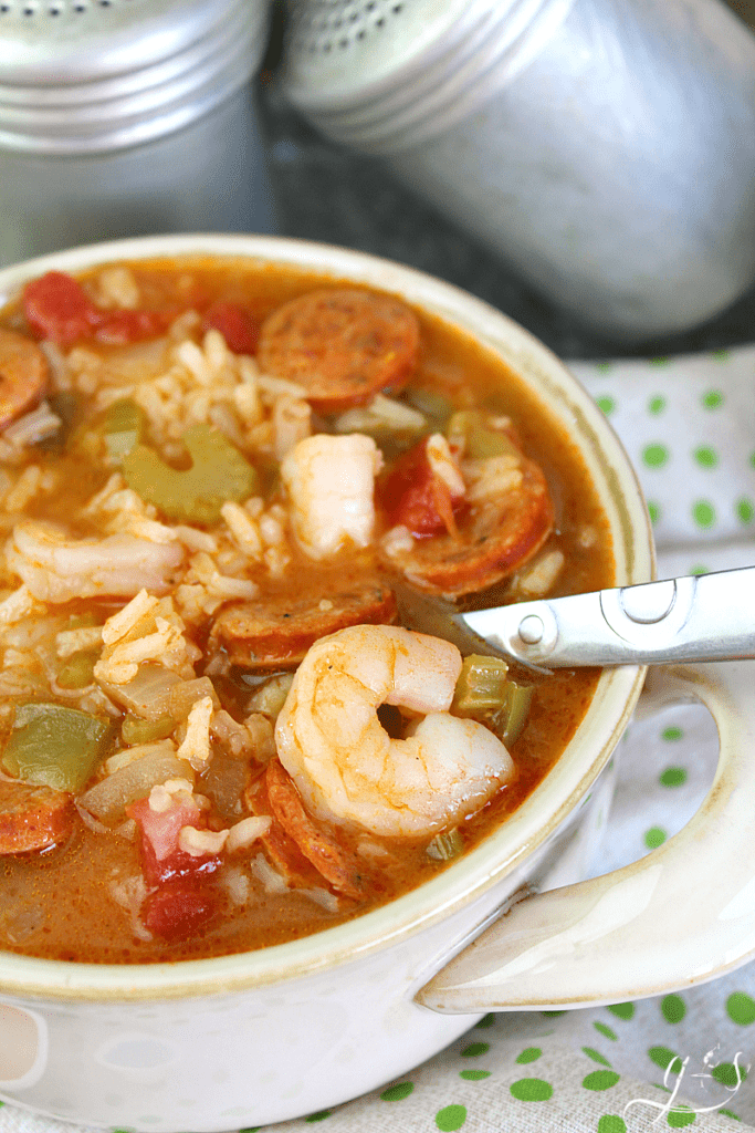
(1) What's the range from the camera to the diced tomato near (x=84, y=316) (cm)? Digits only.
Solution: 32.9
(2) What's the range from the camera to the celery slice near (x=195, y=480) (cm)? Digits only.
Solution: 29.7
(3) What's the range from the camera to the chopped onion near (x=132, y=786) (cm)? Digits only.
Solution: 25.3
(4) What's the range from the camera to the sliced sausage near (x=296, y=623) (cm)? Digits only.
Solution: 26.9
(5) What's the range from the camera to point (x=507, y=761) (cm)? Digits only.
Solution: 25.5
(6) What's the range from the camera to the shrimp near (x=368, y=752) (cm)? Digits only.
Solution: 24.5
